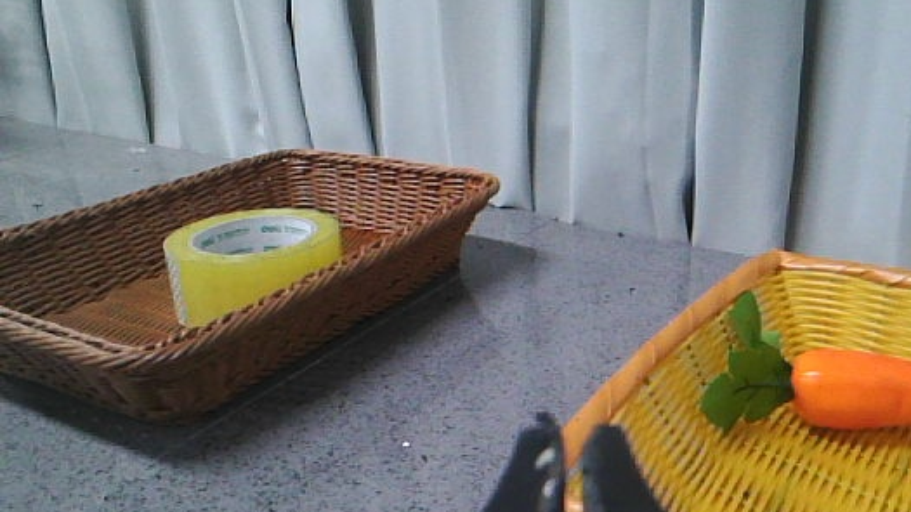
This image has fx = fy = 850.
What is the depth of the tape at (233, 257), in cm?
53.4
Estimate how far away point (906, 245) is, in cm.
64.9
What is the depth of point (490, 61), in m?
0.773
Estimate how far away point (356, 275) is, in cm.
52.2
